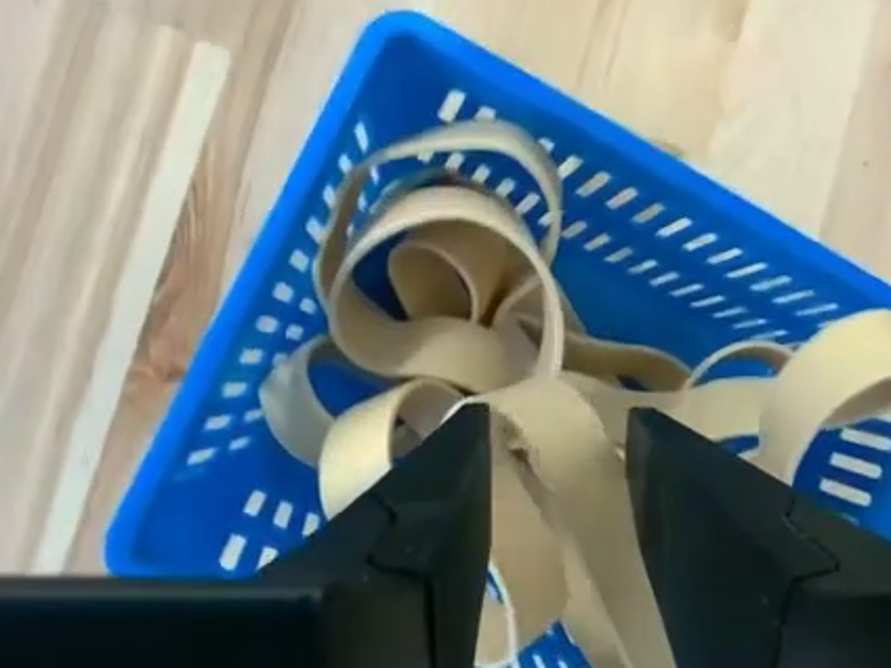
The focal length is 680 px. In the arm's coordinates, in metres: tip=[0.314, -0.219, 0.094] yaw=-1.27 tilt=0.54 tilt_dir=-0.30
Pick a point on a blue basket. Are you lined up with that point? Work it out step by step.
Blue basket: pixel (692, 276)
Spot straight below the gripper: (557, 443)
Error right in the picture ≈ 0.056 m
Error up in the picture ≈ 0.036 m
Picture right, in the arm's axes = (cos(yaw), sin(yaw)) = (cos(-1.27), sin(-1.27)) = (0.296, -0.955)
Picture up, in the arm's axes = (-sin(yaw), cos(yaw)) = (0.955, 0.296)
Move = error right × picture right + error up × picture up = 0.056 × (0.296, -0.955) + 0.036 × (0.955, 0.296) = (0.051, -0.043) m
New position = tip + move = (0.314, -0.219) + (0.051, -0.043) = (0.365, -0.262) m
Length of the move = √(0.051² + (-0.043)²) = 0.067 m
Lined up (within 0.02 m)? 0.067 ≥ 0.02, so no
